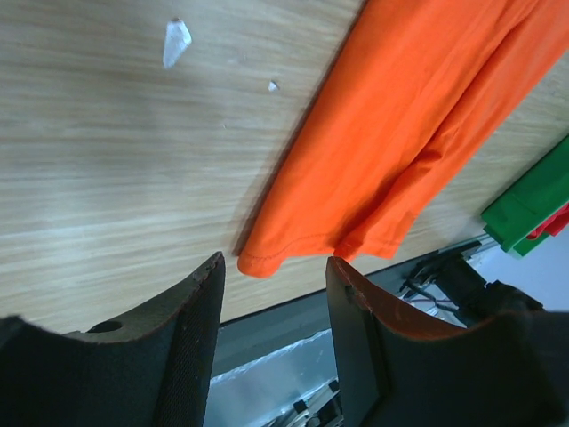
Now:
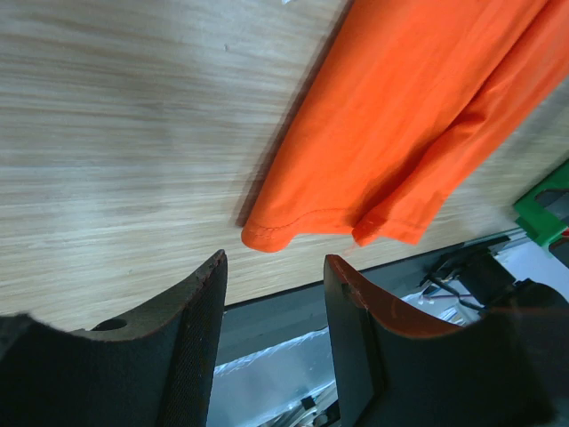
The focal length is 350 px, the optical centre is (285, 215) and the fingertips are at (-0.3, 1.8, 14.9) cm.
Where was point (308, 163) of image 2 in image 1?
[293, 203]
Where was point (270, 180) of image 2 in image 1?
[262, 218]
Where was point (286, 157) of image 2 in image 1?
[275, 199]
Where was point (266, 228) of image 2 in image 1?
[259, 258]
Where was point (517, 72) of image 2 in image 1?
[465, 118]
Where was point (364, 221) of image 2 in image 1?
[343, 244]
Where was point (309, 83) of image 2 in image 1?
[292, 142]
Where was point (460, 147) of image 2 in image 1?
[423, 178]
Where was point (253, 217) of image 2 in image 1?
[248, 249]
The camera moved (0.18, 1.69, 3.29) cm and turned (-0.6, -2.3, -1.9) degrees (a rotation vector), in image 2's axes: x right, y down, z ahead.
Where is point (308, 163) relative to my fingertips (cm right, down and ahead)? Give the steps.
Match in image 1: (293, 203)
Lens distortion: small
Without the rotation = (293, 203) rotated by (0.6, 2.3, 1.9) degrees = (308, 200)
Parallax in y = 200 − 163 = 37 px
Pixels from centre = 200 − 215 = -15 px
Depth = (focal length × move down − pixels from centre × move ahead) ÷ parallax = (350 × 1.69 − (-15) × 3.29) ÷ 37 = (591.5 − (-49.35)) ÷ 37 = 640.85 ÷ 37 = 17.3 cm
Right of the camera = (x − centre x) × depth ÷ focal length = (308 − 285) × 17.3 ÷ 350 = 1.1 cm
Down from the camera = (y − centre y) × depth ÷ focal length = (163 − 215) × 17.3 ÷ 350 = -2.6 cm
From the fingertips = (right, down, depth) − fingertips = (1.1, -2.6, 17.3) − (-0.3, 1.8, 14.9) = (1.4, -4.4, 2.4) cm
Is that point where the fingertips would close? no
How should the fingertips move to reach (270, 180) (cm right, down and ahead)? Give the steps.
Match in image 1: (262, 218)
Lens distortion: small
Without the rotation = (262, 218) rotated by (0.6, 2.3, 1.9) degrees = (276, 214)
Parallax in y = 214 − 180 = 34 px
Pixels from centre = 214 − 215 = -1 px
Depth = (focal length × move down − pixels from centre × move ahead) ÷ parallax = (350 × 1.69 − (-1) × 3.29) ÷ 34 = (591.5 − (-3.29)) ÷ 34 = 594.79 ÷ 34 = 17.5 cm
Right of the camera = (x − centre x) × depth ÷ focal length = (270 − 285) × 17.5 ÷ 350 = -0.8 cm
Down from the camera = (y − centre y) × depth ÷ focal length = (180 − 215) × 17.5 ÷ 350 = -1.8 cm
From the fingertips = (right, down, depth) − fingertips = (-0.8, -1.8, 17.5) − (-0.3, 1.8, 14.9) = (-0.5, -3.6, 2.6) cm
Is that point where the fingertips would close? no
